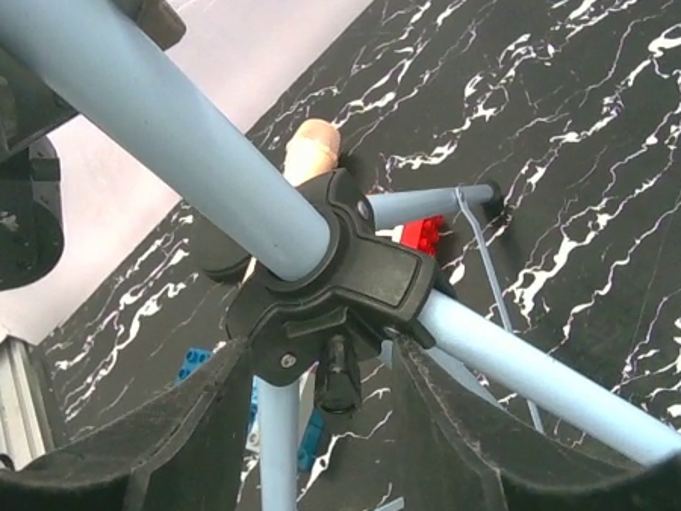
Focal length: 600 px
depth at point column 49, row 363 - 66 cm
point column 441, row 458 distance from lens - 8 cm
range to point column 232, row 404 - 11 cm
